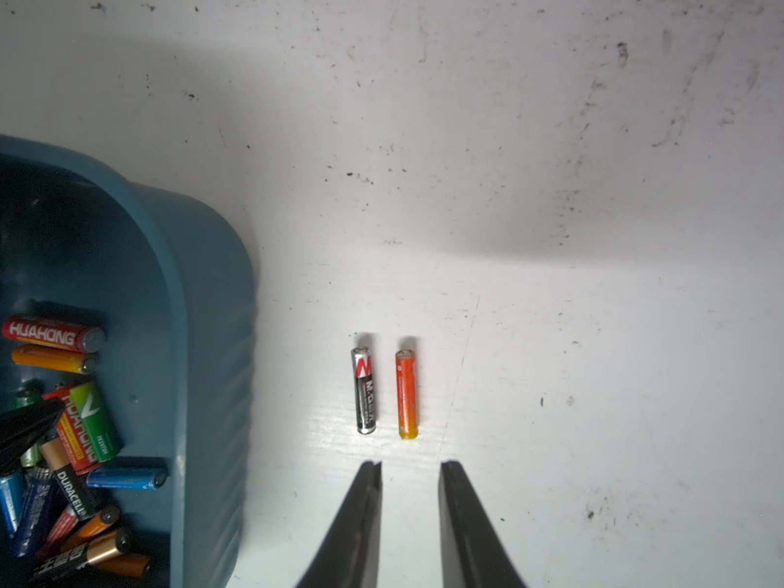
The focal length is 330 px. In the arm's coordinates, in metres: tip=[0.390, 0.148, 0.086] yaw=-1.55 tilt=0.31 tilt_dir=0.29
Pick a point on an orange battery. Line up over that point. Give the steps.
Orange battery: pixel (406, 356)
Going straight down, the gripper lands at: (415, 375)
Error right in the picture ≈ -0.004 m
Error up in the picture ≈ 0.010 m
Picture right, in the arm's axes = (cos(yaw), sin(yaw)) = (cos(-1.55), sin(-1.55)) = (0.021, -1.000)
Picture up, in the arm's axes = (-sin(yaw), cos(yaw)) = (1.000, 0.021)
Move = error right * picture right + error up * picture up = -0.004 * (0.021, -1.000) + 0.010 * (1.000, 0.021) = (0.010, 0.004) m
New position = tip + move = (0.390, 0.148) + (0.010, 0.004) = (0.400, 0.152) m
Distance to move = sqrt(0.010^2 + 0.004^2) = 0.011 m
Lined up before moving (within 0.02 m)? 0.011 < 0.02, so yes
